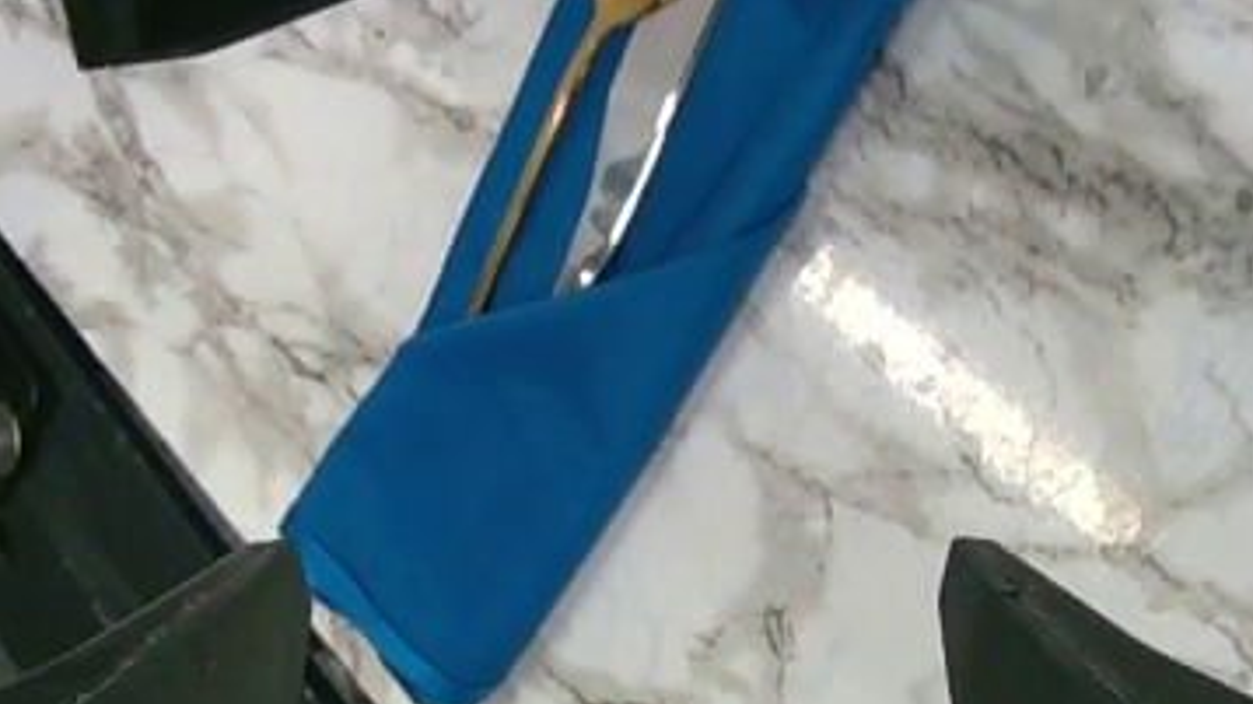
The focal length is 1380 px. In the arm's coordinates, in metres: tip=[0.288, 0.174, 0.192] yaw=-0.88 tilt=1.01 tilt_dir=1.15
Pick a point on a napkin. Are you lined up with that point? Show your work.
Napkin: pixel (442, 523)
Going straight down, the gripper lands at: (1124, 471)
Offset right in the picture ~ -0.182 m
Offset up in the picture ~ -0.018 m
Picture right, in the arm's axes = (cos(yaw), sin(yaw)) = (cos(-0.88), sin(-0.88)) = (0.637, -0.771)
Picture up, in the arm's axes = (-sin(yaw), cos(yaw)) = (0.771, 0.637)
Move = offset right * picture right + offset up * picture up = -0.182 * (0.637, -0.771) + (-0.018) * (0.771, 0.637) = (-0.130, 0.129) m
Target = tip + move = (0.288, 0.174) + (-0.130, 0.129) = (0.158, 0.303) m
Length of the move = sqrt((-0.130)**2 + 0.129**2) = 0.183 m
Lined up (within 0.02 m)? 0.183 >= 0.02, so no
